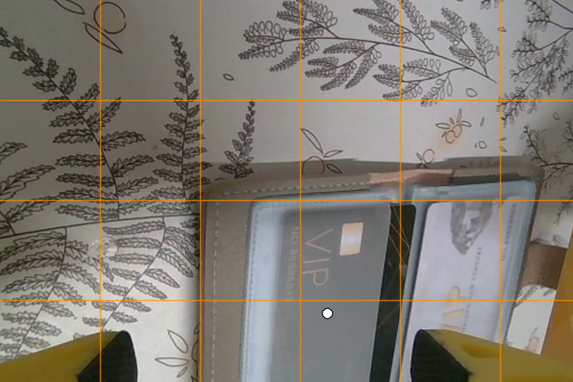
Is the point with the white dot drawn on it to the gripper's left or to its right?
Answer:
right
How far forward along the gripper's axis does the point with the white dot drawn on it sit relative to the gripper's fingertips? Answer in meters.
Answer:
0.05 meters
